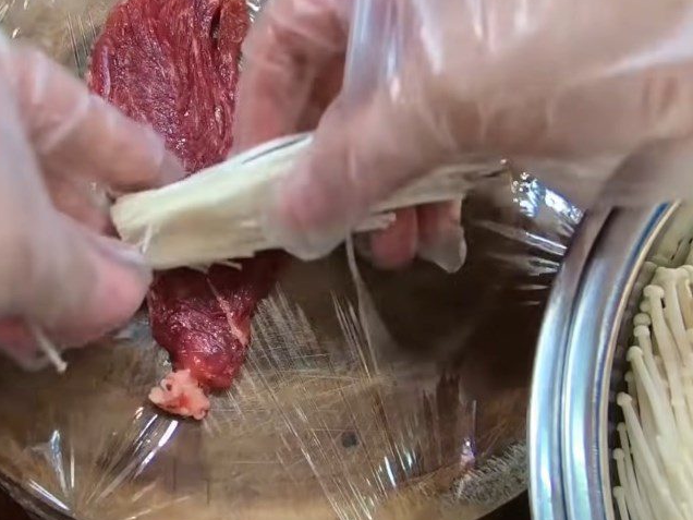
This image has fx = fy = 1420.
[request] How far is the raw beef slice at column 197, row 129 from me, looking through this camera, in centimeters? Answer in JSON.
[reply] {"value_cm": 57.4}
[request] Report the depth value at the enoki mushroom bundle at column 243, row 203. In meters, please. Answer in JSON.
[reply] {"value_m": 0.520}
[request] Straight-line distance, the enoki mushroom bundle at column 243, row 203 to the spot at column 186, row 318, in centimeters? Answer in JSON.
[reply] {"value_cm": 5.4}
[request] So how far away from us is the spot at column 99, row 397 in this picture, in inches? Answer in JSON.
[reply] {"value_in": 21.1}
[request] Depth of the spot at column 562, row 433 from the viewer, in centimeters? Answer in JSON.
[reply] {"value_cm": 45.7}
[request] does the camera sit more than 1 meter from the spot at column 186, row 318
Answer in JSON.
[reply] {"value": false}
